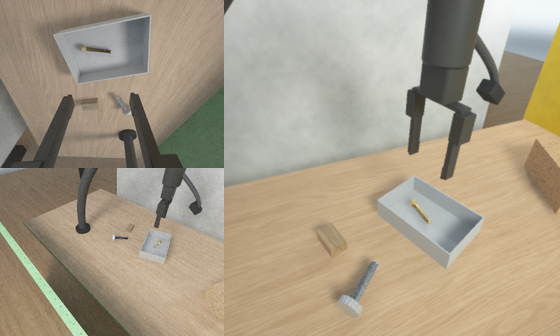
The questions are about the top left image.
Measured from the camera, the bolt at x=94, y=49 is 244 millimetres away.
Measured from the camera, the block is 344 millimetres away.
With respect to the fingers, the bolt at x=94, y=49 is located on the left.
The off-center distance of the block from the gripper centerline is 54 millimetres to the left.
